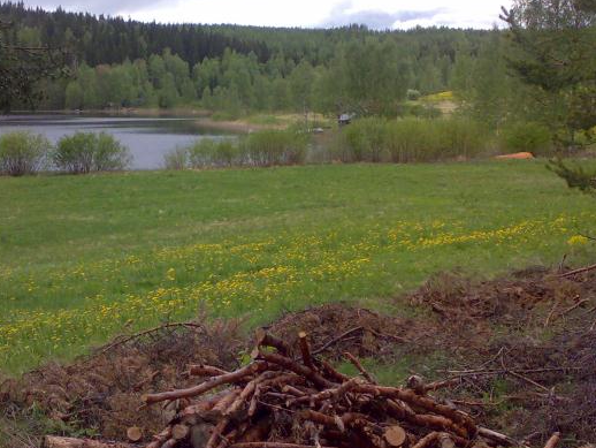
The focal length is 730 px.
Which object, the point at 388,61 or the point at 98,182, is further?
the point at 388,61

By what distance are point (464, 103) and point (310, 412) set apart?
174ft

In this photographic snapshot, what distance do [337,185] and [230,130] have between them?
42543 millimetres

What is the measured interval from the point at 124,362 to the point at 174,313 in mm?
3349

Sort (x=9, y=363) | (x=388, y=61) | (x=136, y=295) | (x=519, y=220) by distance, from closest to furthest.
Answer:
(x=9, y=363), (x=136, y=295), (x=519, y=220), (x=388, y=61)

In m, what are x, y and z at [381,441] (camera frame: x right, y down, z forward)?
(0.46, 1.20, 4.07)

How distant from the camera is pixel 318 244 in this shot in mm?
15928

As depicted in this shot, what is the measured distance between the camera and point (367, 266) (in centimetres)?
1263

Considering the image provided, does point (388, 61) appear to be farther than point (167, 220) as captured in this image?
Yes

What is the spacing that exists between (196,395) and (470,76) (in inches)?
2036

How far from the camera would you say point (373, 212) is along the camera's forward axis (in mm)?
21682

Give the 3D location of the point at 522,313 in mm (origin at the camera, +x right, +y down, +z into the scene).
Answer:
(2443, 973, 8056)

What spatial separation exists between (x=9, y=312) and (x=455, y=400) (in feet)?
28.5

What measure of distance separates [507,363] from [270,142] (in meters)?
39.5

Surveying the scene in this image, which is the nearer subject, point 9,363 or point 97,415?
point 97,415

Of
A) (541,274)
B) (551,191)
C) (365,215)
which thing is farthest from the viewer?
(551,191)

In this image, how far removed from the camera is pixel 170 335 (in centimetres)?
724

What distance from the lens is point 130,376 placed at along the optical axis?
248 inches

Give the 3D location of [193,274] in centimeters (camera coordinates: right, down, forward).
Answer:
(-194, 94, 1345)

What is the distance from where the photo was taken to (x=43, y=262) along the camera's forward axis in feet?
57.8

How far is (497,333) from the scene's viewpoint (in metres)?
7.33

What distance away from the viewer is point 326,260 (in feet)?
45.1

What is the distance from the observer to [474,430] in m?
4.60
